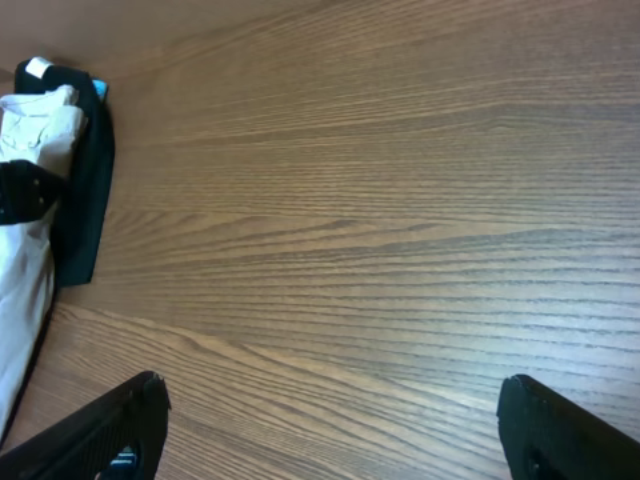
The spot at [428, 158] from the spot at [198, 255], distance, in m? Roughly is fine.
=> 0.25
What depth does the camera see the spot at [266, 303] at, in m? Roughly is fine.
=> 0.39
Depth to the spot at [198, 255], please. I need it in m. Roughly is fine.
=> 0.45
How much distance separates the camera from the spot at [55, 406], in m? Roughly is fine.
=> 0.48
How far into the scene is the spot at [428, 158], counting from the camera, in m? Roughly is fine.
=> 0.35
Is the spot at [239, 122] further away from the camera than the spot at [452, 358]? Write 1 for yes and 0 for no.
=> 1
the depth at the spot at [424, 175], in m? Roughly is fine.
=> 0.35
